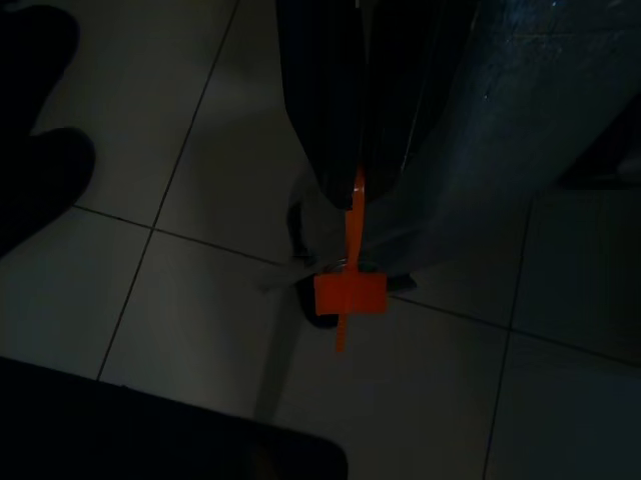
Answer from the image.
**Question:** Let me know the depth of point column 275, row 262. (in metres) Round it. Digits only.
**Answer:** 0.65

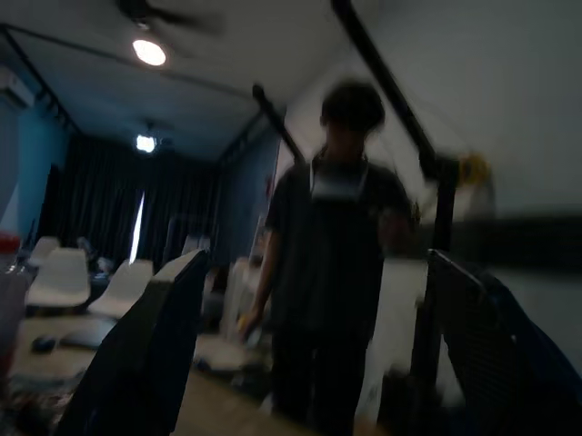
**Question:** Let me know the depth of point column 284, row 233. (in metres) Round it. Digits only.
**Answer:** 1.31

